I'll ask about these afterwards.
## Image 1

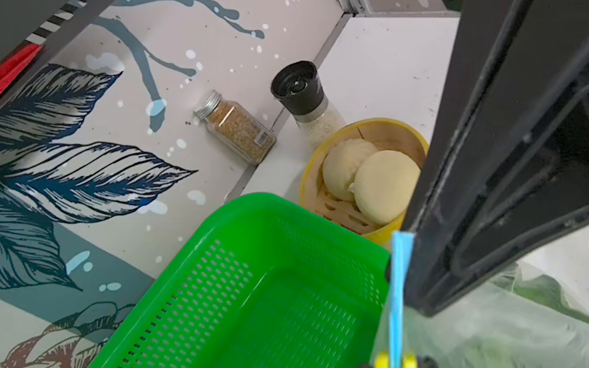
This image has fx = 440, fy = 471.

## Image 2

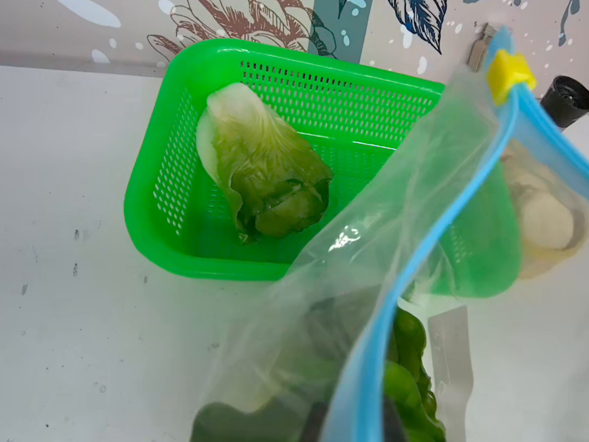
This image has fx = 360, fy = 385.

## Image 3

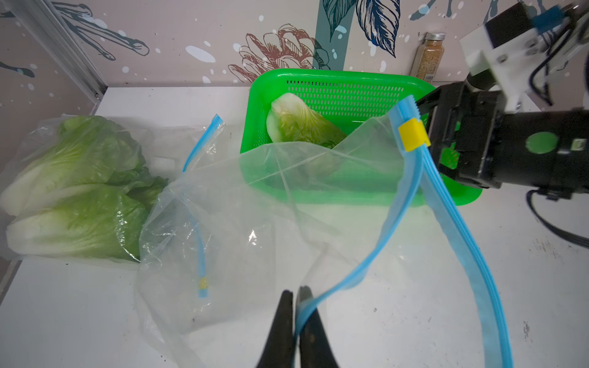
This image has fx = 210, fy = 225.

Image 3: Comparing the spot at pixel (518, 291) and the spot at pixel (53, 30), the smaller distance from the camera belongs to the spot at pixel (518, 291).
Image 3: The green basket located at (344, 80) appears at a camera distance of 16.7 in.
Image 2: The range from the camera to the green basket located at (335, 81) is 17.3 in.
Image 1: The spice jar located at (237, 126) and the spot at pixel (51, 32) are 11.9 in apart.
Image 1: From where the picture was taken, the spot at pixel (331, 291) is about 20.1 in away.
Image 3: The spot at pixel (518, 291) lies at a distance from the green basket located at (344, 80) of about 17.9 in.
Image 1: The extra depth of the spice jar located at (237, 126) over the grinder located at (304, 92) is 5.0 in.
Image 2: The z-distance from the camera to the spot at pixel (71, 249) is 15.6 in.
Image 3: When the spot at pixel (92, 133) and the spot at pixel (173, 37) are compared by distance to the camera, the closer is the spot at pixel (92, 133).
